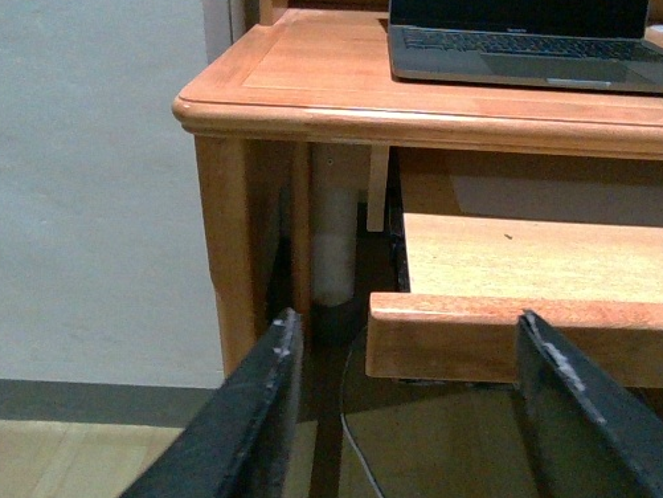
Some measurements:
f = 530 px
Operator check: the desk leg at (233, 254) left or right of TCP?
left
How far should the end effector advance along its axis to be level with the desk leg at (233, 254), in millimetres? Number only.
283
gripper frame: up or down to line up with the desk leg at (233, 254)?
down
